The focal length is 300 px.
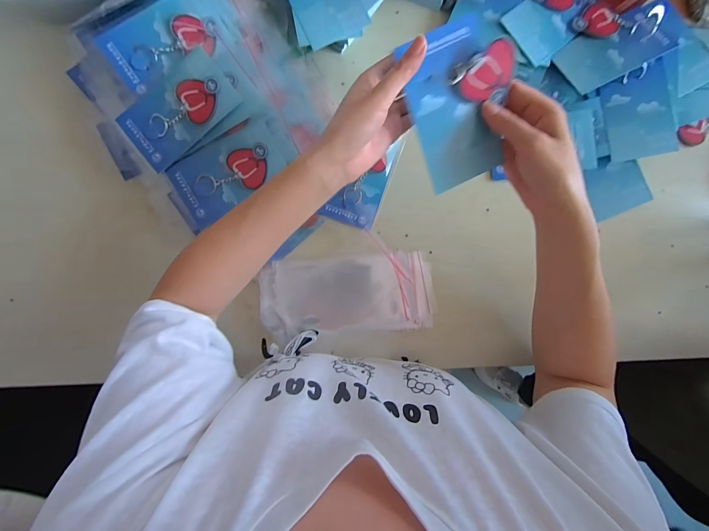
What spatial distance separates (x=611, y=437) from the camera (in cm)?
27.3

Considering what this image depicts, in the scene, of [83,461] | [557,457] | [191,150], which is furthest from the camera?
[191,150]

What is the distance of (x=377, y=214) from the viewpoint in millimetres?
423

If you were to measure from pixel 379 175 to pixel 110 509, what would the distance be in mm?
398

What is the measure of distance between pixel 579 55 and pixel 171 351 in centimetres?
59.7

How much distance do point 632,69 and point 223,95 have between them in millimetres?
527

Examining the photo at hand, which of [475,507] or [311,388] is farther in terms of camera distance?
[311,388]

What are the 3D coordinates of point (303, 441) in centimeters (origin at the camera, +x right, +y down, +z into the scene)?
(-3.9, 13.2, 22.8)

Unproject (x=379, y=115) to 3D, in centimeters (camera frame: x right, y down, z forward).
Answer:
(2.1, -12.8, 25.9)

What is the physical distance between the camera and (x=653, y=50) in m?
0.395

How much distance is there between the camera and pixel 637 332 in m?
0.449

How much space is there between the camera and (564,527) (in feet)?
0.638

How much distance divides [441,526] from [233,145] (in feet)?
1.338

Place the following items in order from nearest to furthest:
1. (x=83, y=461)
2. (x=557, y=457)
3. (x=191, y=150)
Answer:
(x=83, y=461) → (x=557, y=457) → (x=191, y=150)

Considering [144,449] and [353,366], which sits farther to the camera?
[353,366]

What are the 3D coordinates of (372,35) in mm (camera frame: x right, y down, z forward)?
(25, -329, 432)

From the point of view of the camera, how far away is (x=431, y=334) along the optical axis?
419 mm

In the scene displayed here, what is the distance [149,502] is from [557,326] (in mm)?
390

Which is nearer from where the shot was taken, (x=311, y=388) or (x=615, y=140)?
(x=311, y=388)

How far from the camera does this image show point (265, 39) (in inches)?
14.90

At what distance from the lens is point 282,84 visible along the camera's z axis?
38.3 centimetres

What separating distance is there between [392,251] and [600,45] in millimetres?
393

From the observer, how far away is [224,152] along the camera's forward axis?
369 millimetres
